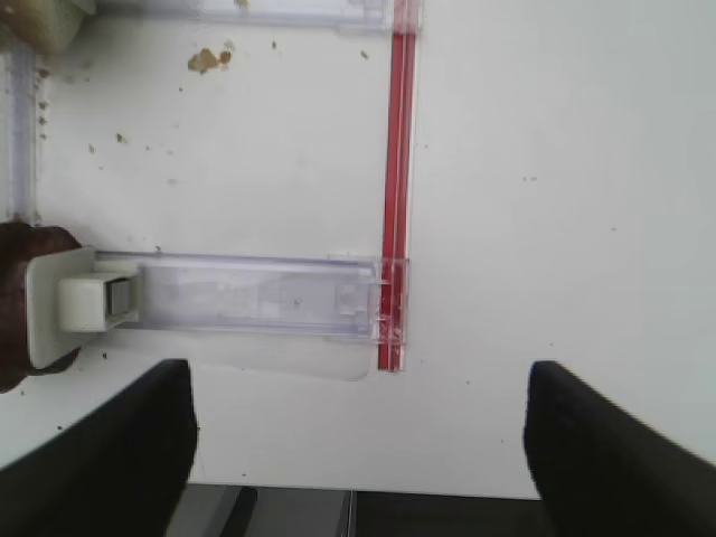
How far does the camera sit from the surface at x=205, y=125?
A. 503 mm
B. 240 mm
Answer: B
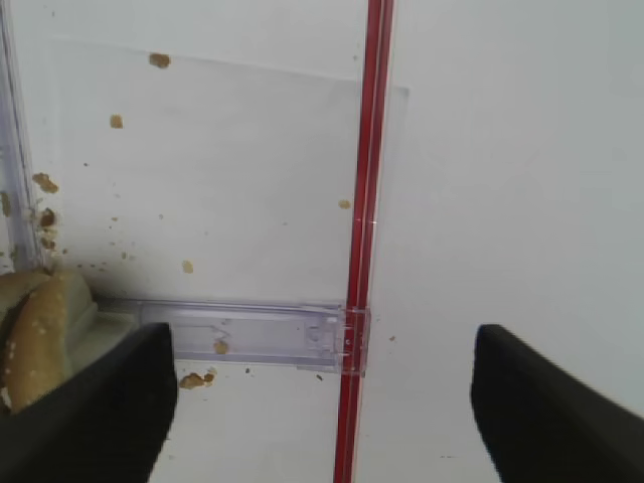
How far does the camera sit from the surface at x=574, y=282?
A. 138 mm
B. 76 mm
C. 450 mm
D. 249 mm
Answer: D
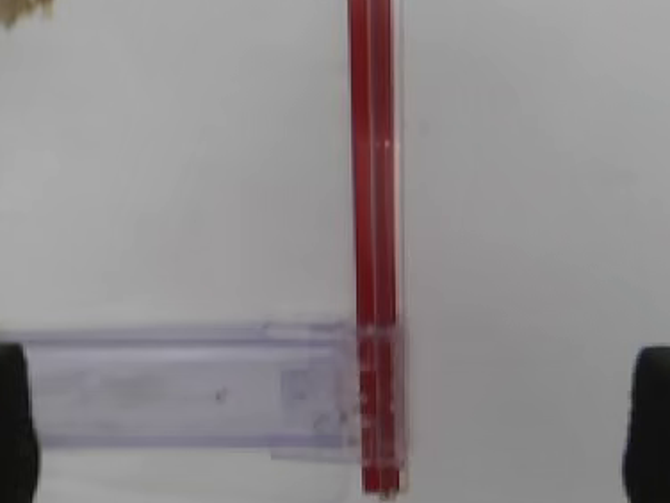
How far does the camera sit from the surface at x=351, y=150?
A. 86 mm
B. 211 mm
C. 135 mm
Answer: B
